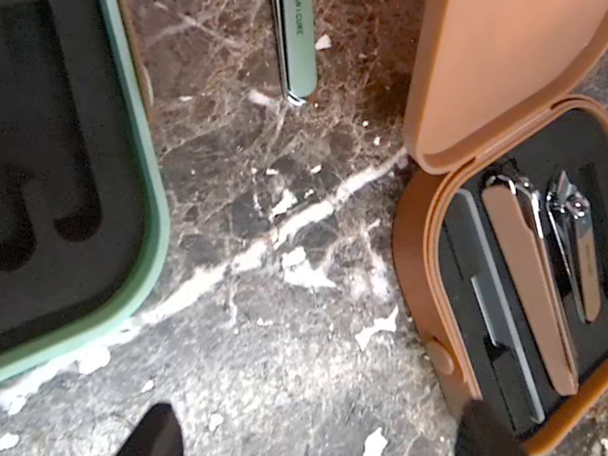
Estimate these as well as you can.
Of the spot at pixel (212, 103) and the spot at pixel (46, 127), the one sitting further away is the spot at pixel (212, 103).
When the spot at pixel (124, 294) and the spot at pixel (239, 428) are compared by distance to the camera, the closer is the spot at pixel (124, 294).
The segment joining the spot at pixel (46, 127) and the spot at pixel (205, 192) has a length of 1.9 inches.
